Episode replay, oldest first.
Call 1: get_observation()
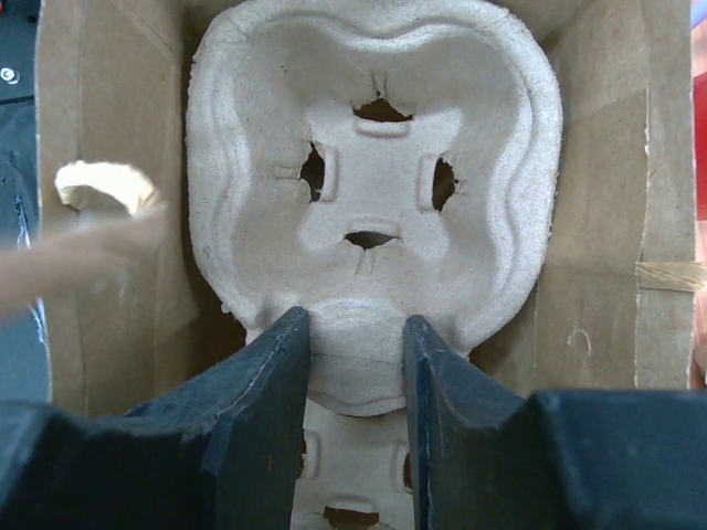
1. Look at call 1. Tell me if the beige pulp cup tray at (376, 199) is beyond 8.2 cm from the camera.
yes
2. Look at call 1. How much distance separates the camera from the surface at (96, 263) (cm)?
11.0 cm
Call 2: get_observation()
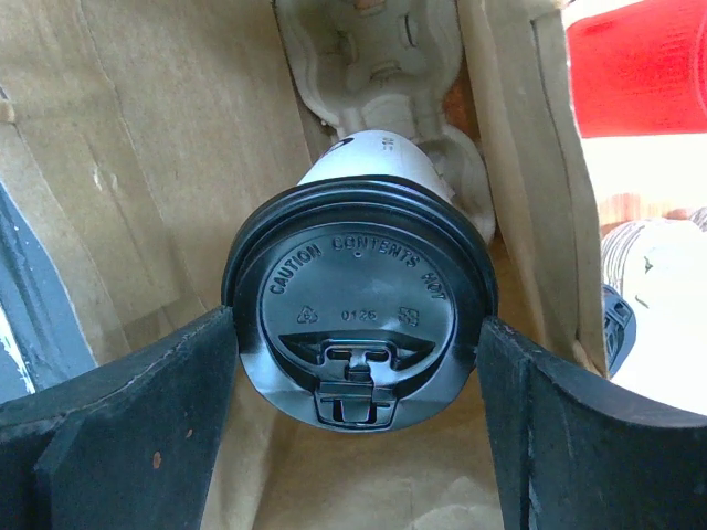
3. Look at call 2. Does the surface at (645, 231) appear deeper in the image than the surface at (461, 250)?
yes
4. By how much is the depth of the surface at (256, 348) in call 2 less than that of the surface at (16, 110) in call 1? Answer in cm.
18.5 cm
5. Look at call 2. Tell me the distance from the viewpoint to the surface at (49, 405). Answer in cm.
7.6 cm
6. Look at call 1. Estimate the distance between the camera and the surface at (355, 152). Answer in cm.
16.7 cm
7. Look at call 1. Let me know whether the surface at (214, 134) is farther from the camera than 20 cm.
no
